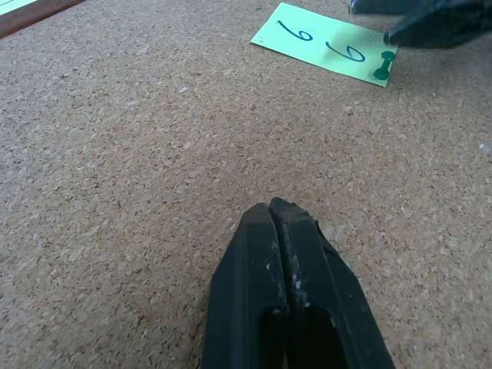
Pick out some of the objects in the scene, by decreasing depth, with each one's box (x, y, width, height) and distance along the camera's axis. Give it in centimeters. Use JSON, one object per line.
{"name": "green paper note", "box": [251, 3, 146, 84], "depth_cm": 17.1}
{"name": "green push pin", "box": [374, 51, 22, 29], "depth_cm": 15.7}

